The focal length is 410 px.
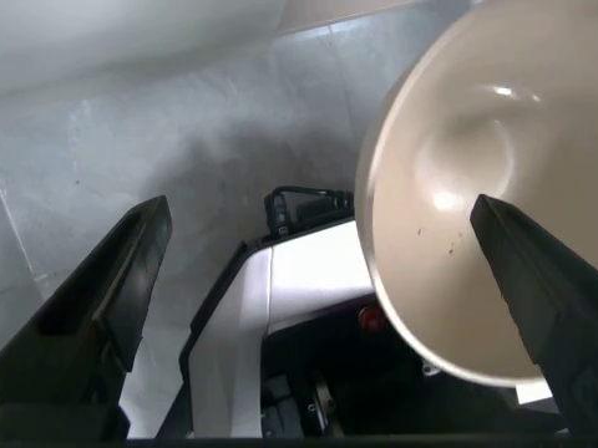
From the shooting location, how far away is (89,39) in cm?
29.4

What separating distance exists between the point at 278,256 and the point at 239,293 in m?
0.060

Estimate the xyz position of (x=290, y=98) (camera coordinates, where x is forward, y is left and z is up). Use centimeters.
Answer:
(66.7, 1.3, 20.5)

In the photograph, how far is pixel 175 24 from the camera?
0.322m

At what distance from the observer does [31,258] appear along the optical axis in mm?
635

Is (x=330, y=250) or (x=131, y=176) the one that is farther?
(x=131, y=176)

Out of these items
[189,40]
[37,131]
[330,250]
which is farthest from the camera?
[37,131]

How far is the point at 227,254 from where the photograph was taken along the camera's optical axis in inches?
27.06

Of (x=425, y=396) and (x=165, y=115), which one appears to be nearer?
(x=425, y=396)

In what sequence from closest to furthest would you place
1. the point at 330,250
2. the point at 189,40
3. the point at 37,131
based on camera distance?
the point at 189,40 < the point at 330,250 < the point at 37,131

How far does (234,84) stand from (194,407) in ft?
1.558

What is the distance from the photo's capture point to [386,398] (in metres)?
0.505

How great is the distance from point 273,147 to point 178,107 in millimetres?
162

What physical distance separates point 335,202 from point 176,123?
321 millimetres

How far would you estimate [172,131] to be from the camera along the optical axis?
64.3 centimetres

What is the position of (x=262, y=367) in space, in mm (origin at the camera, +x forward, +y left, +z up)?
(473, 43, -169)

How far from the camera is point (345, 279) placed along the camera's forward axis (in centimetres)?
46.6

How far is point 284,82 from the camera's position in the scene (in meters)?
0.662

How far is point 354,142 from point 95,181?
0.425 m

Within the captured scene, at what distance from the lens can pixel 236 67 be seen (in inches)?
25.42

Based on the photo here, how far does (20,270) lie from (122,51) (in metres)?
0.451

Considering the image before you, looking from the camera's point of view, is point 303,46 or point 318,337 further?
point 303,46

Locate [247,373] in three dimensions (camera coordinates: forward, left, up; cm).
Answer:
(46.8, 6.0, -17.4)
